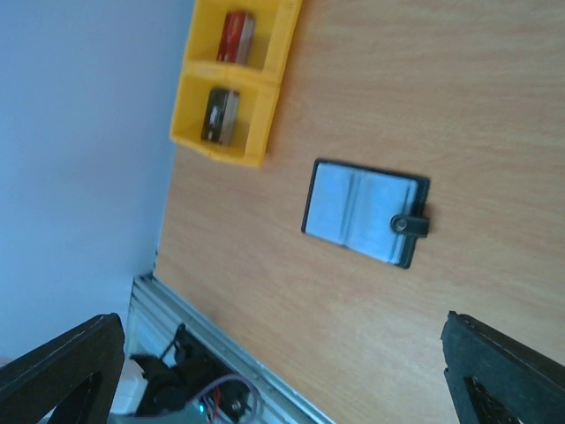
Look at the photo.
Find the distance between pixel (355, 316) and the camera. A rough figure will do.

About 43 cm.

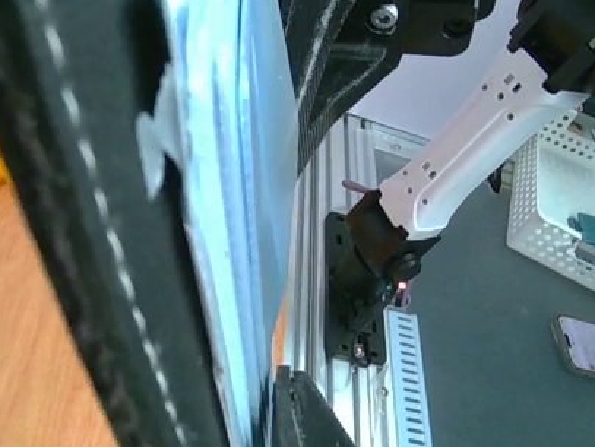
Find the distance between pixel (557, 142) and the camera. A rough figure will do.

About 100 cm.

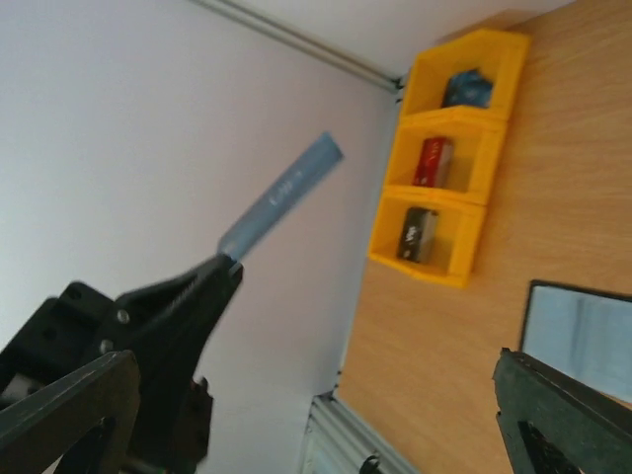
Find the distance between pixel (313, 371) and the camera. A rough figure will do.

About 87 cm.

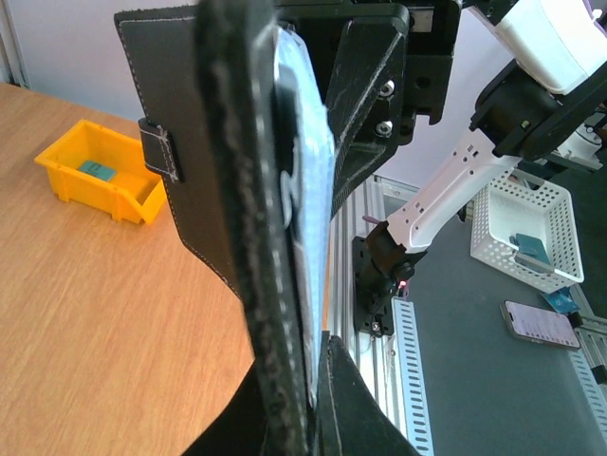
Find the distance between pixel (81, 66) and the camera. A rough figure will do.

About 73 cm.

